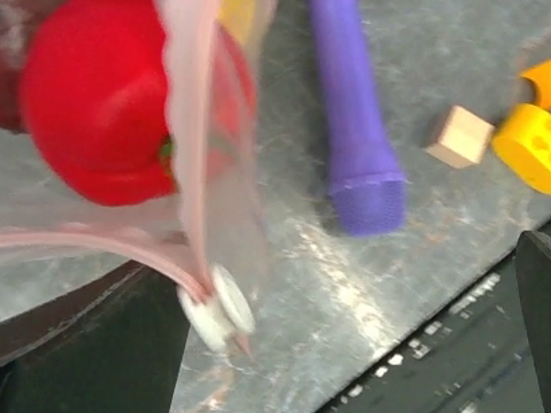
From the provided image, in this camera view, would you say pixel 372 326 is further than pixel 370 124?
Yes

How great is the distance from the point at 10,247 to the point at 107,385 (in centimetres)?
27.5

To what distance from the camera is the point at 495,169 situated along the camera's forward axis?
403mm

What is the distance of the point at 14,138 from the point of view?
1.165ft

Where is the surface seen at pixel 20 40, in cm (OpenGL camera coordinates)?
(-9.1, 6.1, -22.3)

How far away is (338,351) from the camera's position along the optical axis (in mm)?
376

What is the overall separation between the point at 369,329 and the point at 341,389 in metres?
0.042

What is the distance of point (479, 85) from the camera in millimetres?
406

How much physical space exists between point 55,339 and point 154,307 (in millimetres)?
35

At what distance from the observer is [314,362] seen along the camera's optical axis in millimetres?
373

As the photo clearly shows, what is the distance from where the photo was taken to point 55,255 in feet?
1.165

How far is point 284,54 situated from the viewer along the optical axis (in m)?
0.383

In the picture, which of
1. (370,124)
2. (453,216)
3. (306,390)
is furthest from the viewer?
(453,216)

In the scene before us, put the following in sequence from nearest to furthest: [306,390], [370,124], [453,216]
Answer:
[370,124], [306,390], [453,216]

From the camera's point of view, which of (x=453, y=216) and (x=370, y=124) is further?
(x=453, y=216)

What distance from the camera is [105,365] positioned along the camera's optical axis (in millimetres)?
102

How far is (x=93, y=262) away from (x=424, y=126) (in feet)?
0.754

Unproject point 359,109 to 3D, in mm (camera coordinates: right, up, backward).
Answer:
(52, 59, -347)

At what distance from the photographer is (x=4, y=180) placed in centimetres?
35.3

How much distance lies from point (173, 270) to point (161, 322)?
0.011 meters

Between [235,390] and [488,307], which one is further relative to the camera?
[488,307]

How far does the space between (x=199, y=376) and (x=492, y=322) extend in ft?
0.655

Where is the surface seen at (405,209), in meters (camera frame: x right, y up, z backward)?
(0.083, -0.002, -0.358)
